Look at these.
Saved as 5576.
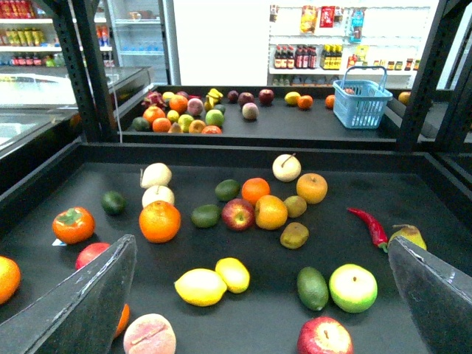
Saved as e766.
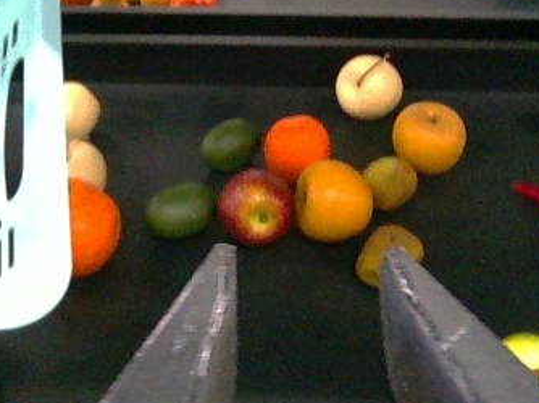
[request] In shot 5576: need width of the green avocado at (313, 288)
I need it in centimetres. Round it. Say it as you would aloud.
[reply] Six centimetres.
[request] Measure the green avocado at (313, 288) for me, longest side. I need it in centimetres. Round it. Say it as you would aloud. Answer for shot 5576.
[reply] Eight centimetres.
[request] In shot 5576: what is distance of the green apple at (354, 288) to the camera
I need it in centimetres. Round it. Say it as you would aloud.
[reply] Fifty-two centimetres.
